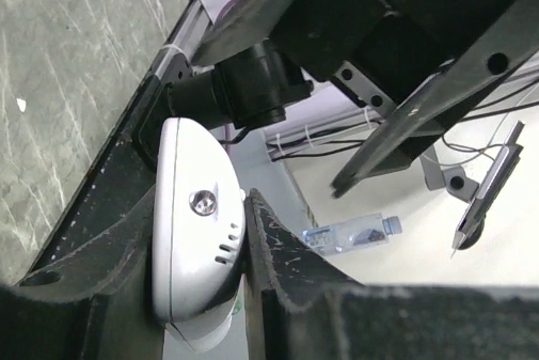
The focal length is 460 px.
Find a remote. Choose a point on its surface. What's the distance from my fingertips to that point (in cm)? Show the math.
Where the fingertips would meet: pixel (211, 195), depth ~ 14.9 cm
Remote: pixel (199, 235), depth ~ 9.1 cm
Forward = object depth - fingertip depth = 9.1 - 14.9 = -5.8 cm
Right of the fingertips ~ 0.0 cm
Down from the fingertips ~ 0.1 cm
Straight-line distance = sqrt(forward**2 + right**2 + down**2) = sqrt((-5.8)**2 + 0.0**2 + 0.1**2) = 5.8 cm
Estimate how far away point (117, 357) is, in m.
0.069
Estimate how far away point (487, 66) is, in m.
0.175
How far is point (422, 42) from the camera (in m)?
0.215
